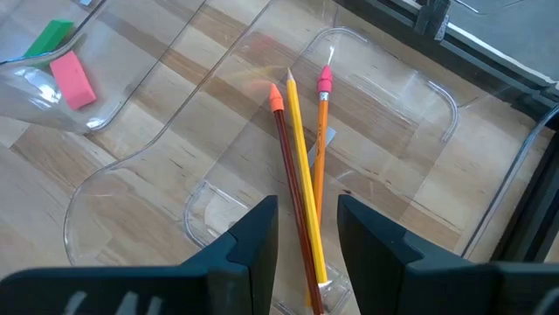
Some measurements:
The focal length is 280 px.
Operator: For a narrow frame that holds only half the photo, left or right, which half should go in so the pink eraser @ x=66, y=68 is excluded?
Robot: right
Operator: Would the green eraser @ x=57, y=30 sit on the right once the photo is rotated through 180 degrees?
Robot: yes
